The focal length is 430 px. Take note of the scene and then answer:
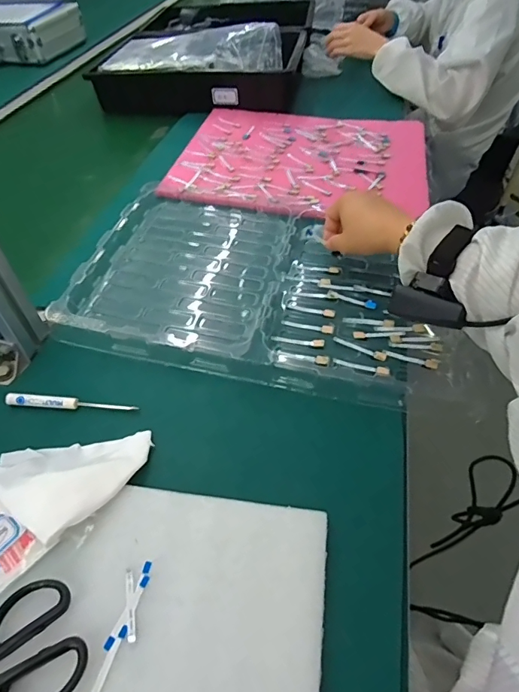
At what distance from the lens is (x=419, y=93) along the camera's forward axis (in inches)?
34.97

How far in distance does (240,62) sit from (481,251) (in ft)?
2.423

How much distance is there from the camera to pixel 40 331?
1.548ft

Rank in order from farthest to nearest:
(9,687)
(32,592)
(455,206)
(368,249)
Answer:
1. (368,249)
2. (455,206)
3. (32,592)
4. (9,687)

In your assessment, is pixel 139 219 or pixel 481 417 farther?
pixel 139 219

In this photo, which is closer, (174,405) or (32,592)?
(32,592)

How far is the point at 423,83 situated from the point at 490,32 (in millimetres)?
161

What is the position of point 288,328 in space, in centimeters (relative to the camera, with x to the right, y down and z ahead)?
(3.3, -2.0, 49.1)

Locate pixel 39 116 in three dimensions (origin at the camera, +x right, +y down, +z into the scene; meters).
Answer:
(-0.436, -0.453, 0.848)

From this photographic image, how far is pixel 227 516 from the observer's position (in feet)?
1.142

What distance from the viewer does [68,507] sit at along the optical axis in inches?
13.26

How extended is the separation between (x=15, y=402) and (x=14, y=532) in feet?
0.426

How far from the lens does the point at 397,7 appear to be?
1.190 meters

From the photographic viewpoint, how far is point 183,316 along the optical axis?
494mm

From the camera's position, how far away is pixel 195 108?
89.1 cm

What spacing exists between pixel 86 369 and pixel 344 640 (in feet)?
1.122

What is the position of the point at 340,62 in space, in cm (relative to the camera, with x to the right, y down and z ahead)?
(19.3, -67.7, 102.4)

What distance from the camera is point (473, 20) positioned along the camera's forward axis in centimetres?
86.8

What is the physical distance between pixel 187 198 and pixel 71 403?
0.374m

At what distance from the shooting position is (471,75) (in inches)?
33.55

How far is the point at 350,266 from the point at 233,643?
0.440m

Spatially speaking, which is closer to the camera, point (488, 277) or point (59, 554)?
point (59, 554)

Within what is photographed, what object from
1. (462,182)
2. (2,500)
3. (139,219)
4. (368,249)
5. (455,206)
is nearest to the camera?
(2,500)
